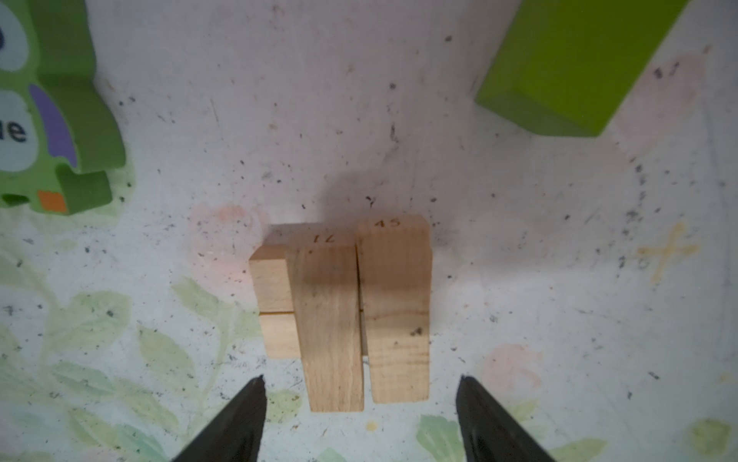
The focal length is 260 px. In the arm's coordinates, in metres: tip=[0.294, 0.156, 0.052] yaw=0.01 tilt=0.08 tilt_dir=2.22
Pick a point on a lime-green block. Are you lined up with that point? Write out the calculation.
Lime-green block: pixel (577, 49)
Spot straight below the gripper: (360, 364)
Offset right in the picture ≈ 0.055 m
Offset up in the picture ≈ 0.100 m
Picture right, in the arm's axes = (cos(yaw), sin(yaw)) = (cos(0.01), sin(0.01)) = (1.000, 0.010)
Picture up, in the arm's axes = (-sin(yaw), cos(yaw)) = (-0.010, 1.000)
Move = offset right × picture right + offset up × picture up = 0.055 × (1.000, 0.010) + 0.100 × (-0.010, 1.000) = (0.054, 0.101) m
Target = tip + move = (0.294, 0.156) + (0.054, 0.101) = (0.348, 0.257) m
Length of the move = √(0.054² + 0.101²) = 0.115 m
Lined up (within 0.02 m)? 0.115 ≥ 0.02, so no
